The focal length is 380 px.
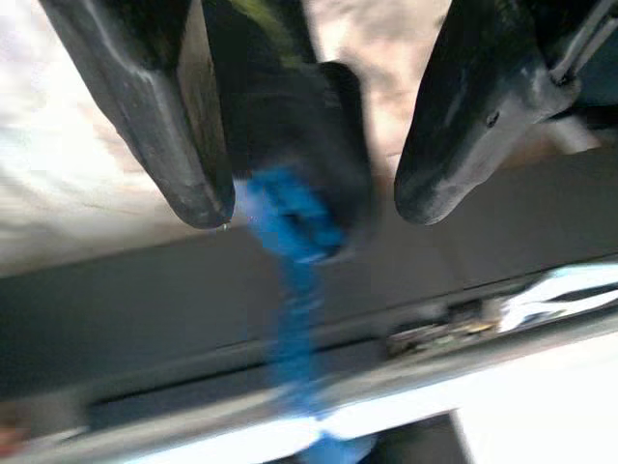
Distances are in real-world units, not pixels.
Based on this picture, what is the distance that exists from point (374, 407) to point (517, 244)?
0.96 m

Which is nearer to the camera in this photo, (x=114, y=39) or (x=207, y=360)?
(x=114, y=39)

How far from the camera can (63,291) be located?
37.12 inches

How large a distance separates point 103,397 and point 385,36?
3.589ft

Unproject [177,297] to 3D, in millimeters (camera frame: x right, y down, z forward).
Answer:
(-320, 147, 915)

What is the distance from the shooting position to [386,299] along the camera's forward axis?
0.87 m

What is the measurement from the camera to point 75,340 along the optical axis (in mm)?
881

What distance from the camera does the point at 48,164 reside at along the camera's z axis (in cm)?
99.1

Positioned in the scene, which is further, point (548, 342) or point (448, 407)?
point (448, 407)

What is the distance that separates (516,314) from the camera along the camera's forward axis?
3.178ft

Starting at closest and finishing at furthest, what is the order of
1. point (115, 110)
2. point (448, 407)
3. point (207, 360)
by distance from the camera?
point (115, 110) < point (448, 407) < point (207, 360)

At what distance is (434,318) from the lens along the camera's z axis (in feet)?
3.03

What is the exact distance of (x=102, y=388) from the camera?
85.6 centimetres

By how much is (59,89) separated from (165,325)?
584 mm

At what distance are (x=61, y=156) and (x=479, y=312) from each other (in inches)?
44.26

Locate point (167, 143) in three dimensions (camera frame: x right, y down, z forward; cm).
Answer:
(-2.3, -1.5, 6.1)

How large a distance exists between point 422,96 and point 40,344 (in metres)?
1.08

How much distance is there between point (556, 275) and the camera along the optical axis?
2.835 ft

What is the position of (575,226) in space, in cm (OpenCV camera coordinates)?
(66.5, -2.3, 94.6)

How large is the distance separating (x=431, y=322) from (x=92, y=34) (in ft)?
3.20

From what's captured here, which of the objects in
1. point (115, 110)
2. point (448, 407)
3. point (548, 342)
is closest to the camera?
point (115, 110)

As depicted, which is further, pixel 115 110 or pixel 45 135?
pixel 45 135

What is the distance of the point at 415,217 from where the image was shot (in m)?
0.10
